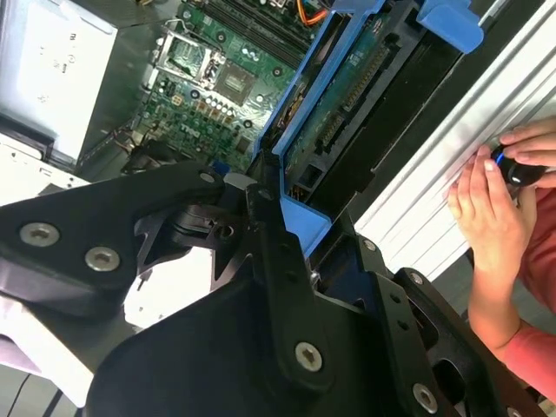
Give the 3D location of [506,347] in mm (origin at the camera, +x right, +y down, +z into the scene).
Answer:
(436, 266, 647)

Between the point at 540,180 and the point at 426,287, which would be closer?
the point at 426,287

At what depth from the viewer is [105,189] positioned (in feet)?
0.274

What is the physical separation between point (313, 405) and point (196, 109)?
42.3cm

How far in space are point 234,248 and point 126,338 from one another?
1.85 inches

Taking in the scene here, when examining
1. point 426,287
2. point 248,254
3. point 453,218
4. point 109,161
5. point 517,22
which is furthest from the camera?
point 453,218

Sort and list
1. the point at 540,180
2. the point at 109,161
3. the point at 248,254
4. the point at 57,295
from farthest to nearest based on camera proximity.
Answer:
the point at 540,180, the point at 109,161, the point at 248,254, the point at 57,295

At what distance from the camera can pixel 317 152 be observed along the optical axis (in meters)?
0.125

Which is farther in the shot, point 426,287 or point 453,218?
point 453,218

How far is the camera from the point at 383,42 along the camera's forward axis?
0.354 feet

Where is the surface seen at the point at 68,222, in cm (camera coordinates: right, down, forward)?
(-4.3, 0.3, 7.0)

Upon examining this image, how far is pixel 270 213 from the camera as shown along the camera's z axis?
103 mm

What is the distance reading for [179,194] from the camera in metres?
0.095

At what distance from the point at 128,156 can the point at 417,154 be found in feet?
1.238

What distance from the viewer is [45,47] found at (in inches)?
10.75

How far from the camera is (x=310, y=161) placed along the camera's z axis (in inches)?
4.98

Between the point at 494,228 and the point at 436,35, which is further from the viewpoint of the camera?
the point at 494,228

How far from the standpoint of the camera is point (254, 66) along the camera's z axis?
410mm

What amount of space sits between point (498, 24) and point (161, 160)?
33.5 centimetres

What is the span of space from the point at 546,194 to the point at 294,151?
2.488 ft

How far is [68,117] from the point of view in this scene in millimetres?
303

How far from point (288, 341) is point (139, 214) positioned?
46 millimetres

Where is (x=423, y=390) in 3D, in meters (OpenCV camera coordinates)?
(0.030, 0.037, 0.069)
